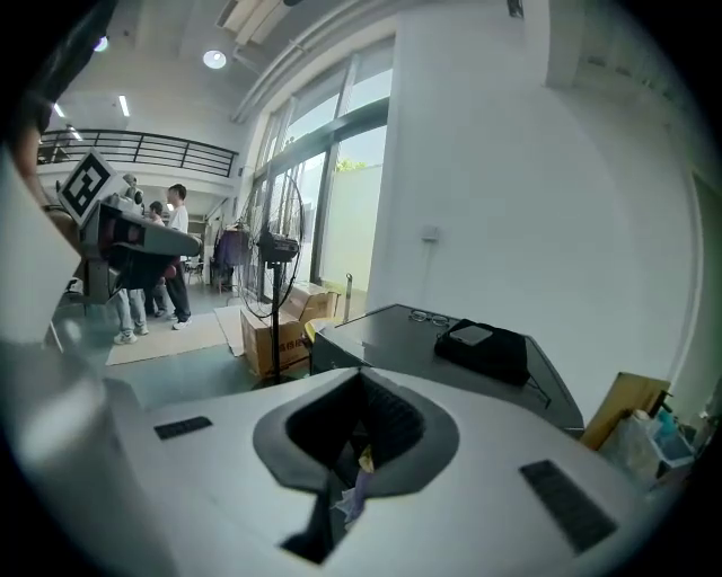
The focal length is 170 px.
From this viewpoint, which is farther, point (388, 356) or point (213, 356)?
point (213, 356)

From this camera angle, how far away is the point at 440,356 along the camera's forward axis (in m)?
0.34

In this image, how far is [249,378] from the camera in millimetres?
1143

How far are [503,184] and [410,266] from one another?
699 mm

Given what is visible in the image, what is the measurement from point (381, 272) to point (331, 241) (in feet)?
2.92

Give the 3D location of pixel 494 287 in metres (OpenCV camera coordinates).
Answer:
(0.689, 0.008, 0.729)

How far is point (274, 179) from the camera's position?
8.388 feet

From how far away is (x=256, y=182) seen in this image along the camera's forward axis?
9.761 ft

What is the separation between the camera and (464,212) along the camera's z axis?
788mm

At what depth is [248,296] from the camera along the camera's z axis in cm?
306.8

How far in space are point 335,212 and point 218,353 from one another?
186.9 centimetres

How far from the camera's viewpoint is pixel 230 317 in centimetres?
208.8

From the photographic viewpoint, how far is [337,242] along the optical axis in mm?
1717

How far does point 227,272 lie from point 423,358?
416.4 cm

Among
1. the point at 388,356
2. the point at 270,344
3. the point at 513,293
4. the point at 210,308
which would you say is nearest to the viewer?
the point at 388,356

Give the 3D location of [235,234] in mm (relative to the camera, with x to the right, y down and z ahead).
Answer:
(-2215, -926, 2603)

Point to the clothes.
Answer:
(358, 478)

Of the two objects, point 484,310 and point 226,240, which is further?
point 226,240
